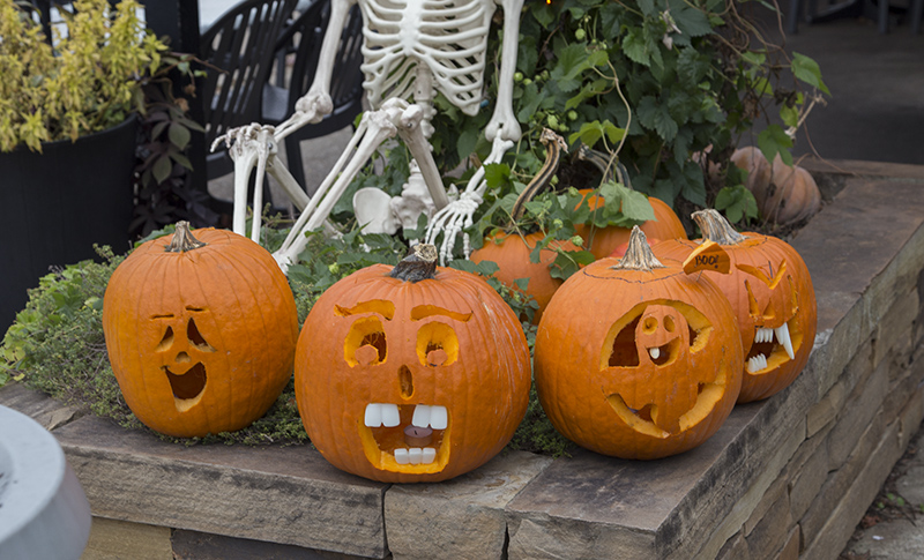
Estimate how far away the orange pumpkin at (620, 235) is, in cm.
265.0
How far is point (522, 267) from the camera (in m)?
2.475
